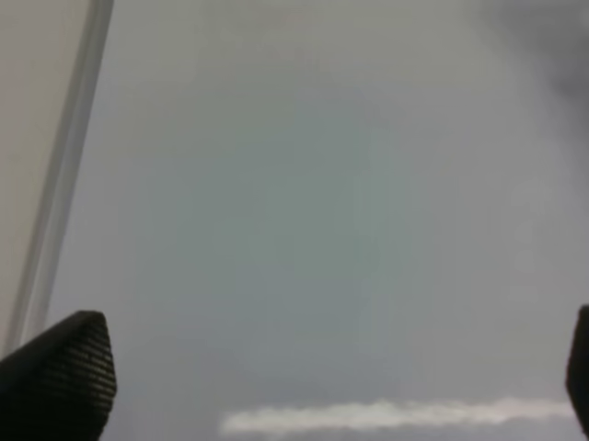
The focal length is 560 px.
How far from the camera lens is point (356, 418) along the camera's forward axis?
1.164 ft

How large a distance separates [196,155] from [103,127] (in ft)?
0.260

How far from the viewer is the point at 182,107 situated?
17.64 inches

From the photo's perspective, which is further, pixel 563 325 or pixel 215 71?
pixel 215 71

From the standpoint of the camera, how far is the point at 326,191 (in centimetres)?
41.6

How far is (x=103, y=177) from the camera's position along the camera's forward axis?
0.426m

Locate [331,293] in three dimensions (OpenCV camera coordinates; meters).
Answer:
(0.026, 0.053, 0.386)

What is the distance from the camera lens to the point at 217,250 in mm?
401

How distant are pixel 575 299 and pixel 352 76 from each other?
23.3 centimetres

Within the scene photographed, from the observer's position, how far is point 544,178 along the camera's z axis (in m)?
0.414

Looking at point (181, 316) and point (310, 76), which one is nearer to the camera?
point (181, 316)

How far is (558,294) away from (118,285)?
0.988 ft

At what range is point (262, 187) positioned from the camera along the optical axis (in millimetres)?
419

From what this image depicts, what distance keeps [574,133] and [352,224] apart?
0.607 ft

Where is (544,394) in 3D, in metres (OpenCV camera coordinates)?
(0.159, 0.112, 0.358)

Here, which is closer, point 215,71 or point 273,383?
point 273,383

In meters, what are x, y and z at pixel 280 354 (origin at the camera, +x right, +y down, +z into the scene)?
(-0.009, 0.091, 0.372)

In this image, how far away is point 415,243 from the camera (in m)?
0.398

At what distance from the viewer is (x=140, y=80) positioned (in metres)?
0.460

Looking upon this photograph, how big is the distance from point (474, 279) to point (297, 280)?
0.399 ft

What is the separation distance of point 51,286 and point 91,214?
0.058 metres
